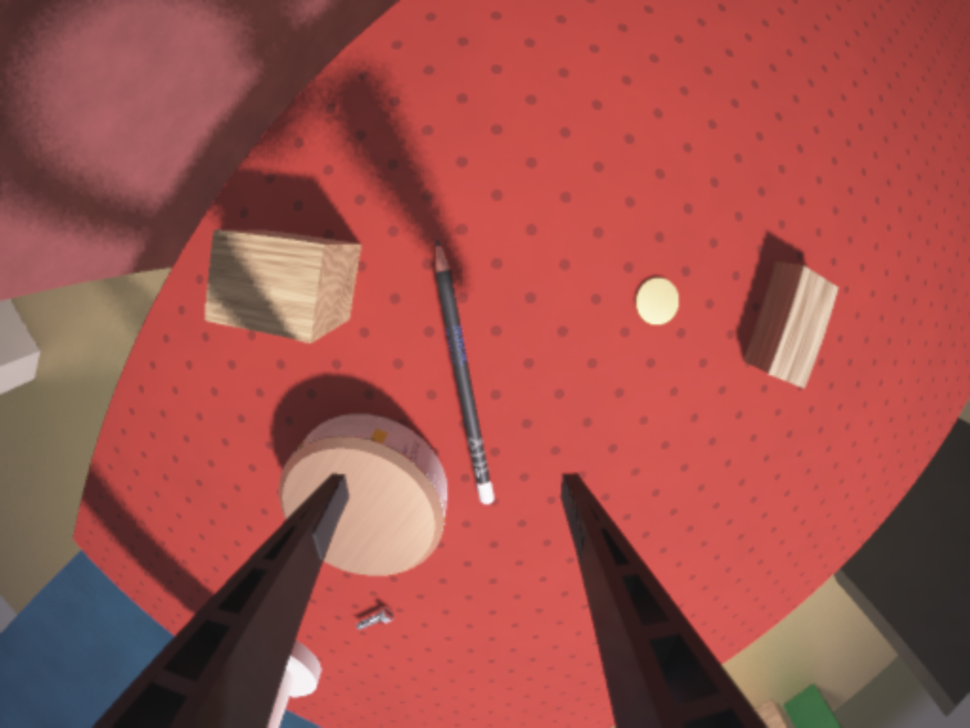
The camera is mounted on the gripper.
Question: How far off is the pen from the fingertips in each gripper direction (millimeters)?
Answer: 1 to the right, 12 up, 76 forward

Question: How big is the sideways gap from the hand to the block @ (790, 323), and which way (millimeters)?
Answer: 166 to the right

Question: Fingertips: closer than 100 mm to the coin? Yes or no?
Answer: No

